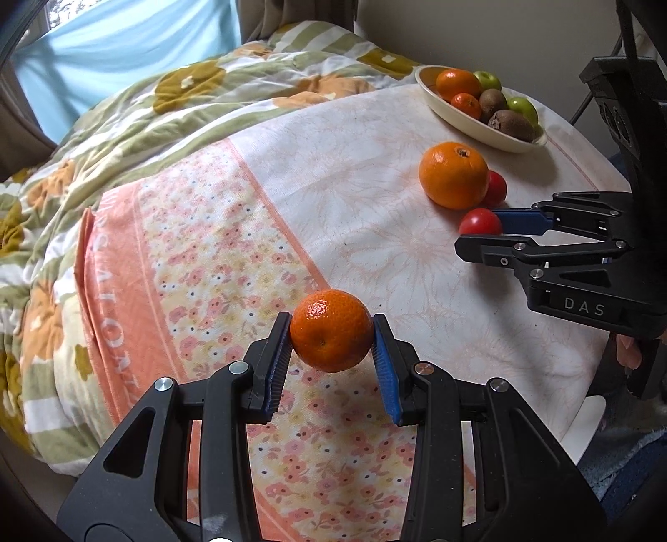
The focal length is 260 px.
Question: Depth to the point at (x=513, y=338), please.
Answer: 0.143 m

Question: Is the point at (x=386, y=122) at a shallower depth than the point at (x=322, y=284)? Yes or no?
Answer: no

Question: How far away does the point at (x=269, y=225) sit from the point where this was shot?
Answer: 0.179 m

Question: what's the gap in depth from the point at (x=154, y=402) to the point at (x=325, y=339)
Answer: 0.044 m

